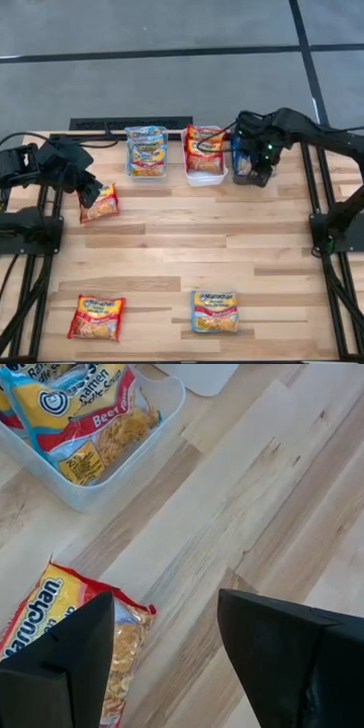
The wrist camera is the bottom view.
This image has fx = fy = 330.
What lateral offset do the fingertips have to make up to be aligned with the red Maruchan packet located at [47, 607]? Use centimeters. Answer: Left 8.5 cm
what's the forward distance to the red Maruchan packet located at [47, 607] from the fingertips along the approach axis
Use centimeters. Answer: 14.7 cm
